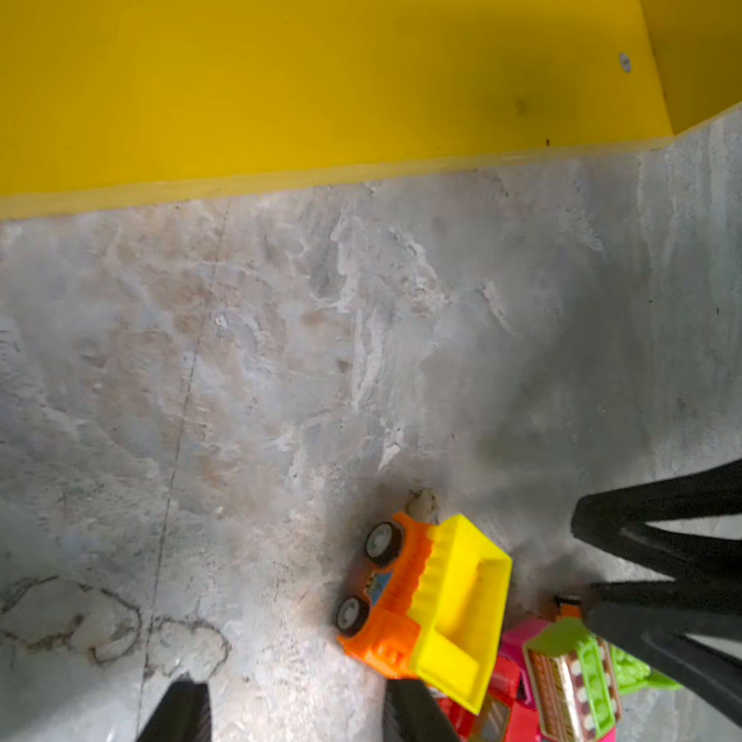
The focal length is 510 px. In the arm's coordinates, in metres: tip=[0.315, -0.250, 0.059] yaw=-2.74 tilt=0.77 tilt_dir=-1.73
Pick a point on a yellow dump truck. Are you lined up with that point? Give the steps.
Yellow dump truck: at (434, 606)
Going straight down, the gripper lands at: (210, 639)
Error right in the image ≈ 0.051 m
Error up in the image ≈ 0.009 m
Image right, in the arm's axes = (cos(yaw), sin(yaw)) = (cos(-2.74), sin(-2.74)) = (-0.920, -0.391)
Image up, in the arm's axes = (-sin(yaw), cos(yaw)) = (0.391, -0.920)
Move = error right × image right + error up × image up = 0.051 × (-0.920, -0.391) + 0.009 × (0.391, -0.920) = (-0.043, -0.028) m
Goal = tip + move = (0.315, -0.250) + (-0.043, -0.028) = (0.272, -0.278) m
Distance to move = √((-0.043)² + (-0.028)²) = 0.051 m
Lined up (within 0.02 m)? 0.051 ≥ 0.02, so no
